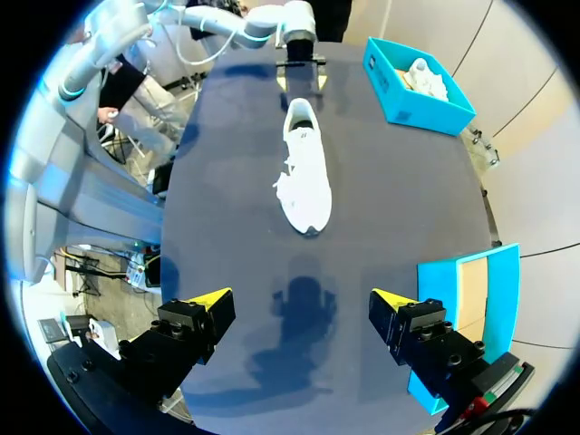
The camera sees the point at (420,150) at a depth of 45 centimetres.
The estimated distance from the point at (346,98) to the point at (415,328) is 62 centimetres.
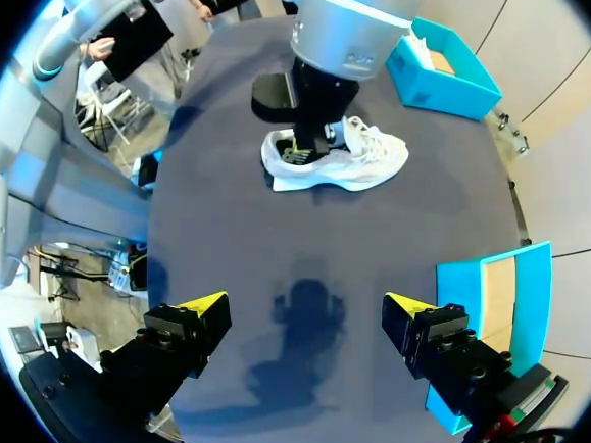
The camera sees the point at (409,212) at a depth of 40 centimetres.
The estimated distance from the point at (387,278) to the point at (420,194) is 19 centimetres.
